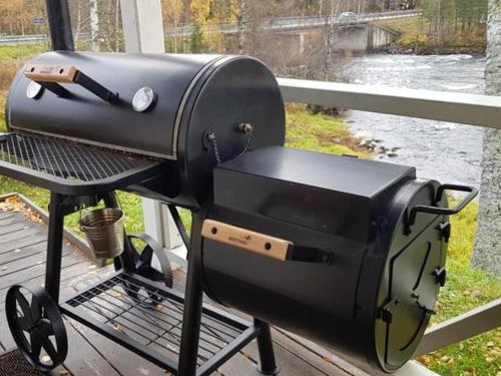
Next: the metal bucket near (104,232) or the barrel cooking chamber near (162,115), which is closer to the camera? Format: JSON
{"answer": "barrel cooking chamber"}

I'd like the distance from the camera to the grill lid near (105,83). (in meters) Format: JSON
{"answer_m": 1.97}

What distance is the firebox lid near (321,170) from the camera at, in meters? Format: JSON
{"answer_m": 1.74}

distance from camera to point (208,6), in meters? Format: JSON
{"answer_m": 2.70}

What's the depth of point (24,116) in this frame, in meters? Format: JSON
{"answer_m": 2.14}

Measure the barrel cooking chamber near (162,115) to the metal bucket near (104,232), straight line. (in meters) Format: JSON
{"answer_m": 0.57}

How far back from the lens is point (336,46), in meters? Format: JSON
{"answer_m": 2.31}

